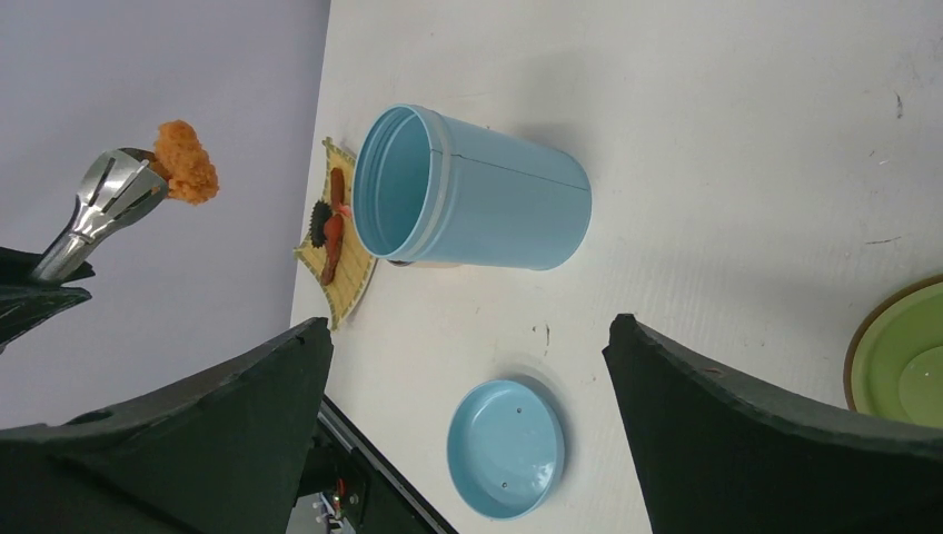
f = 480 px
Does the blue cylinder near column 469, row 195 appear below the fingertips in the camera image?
No.
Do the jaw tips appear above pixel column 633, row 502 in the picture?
Yes.
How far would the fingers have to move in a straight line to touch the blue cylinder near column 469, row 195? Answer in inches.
Close to 6.7 inches.
